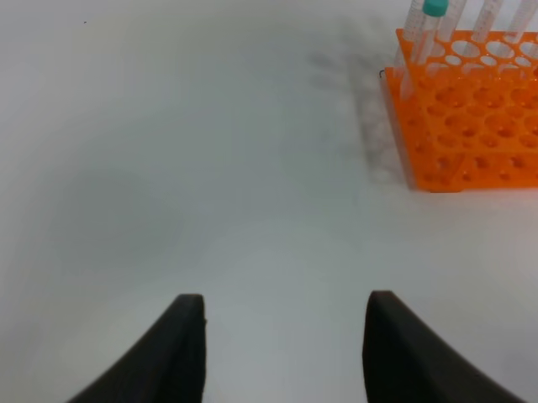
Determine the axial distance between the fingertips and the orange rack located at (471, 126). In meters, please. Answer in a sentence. Along the gripper's pointing direction, the orange rack located at (471, 126) lies ahead of the fingertips by 0.281 meters.
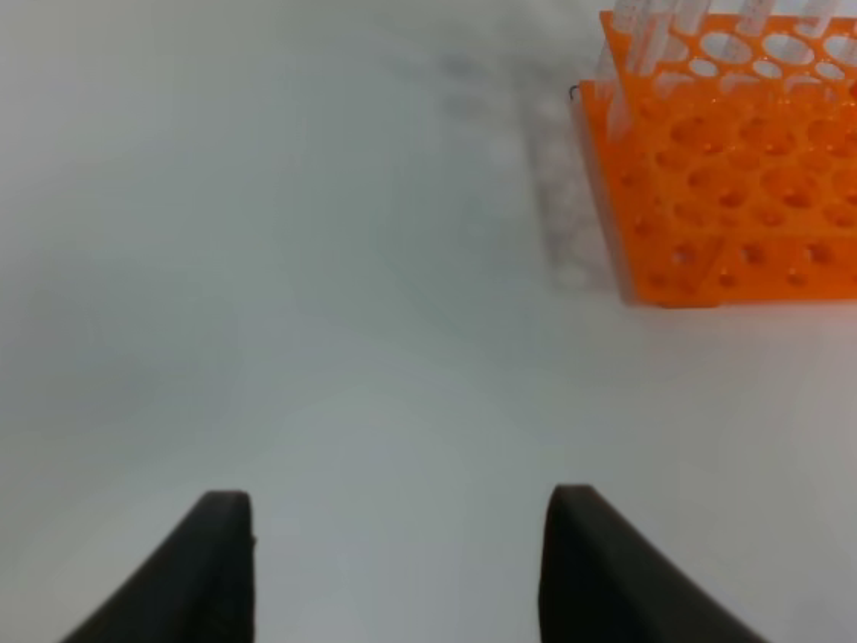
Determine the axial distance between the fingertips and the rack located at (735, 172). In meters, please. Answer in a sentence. Along the gripper's pointing direction, the rack located at (735, 172) lies ahead of the fingertips by 0.285 meters.
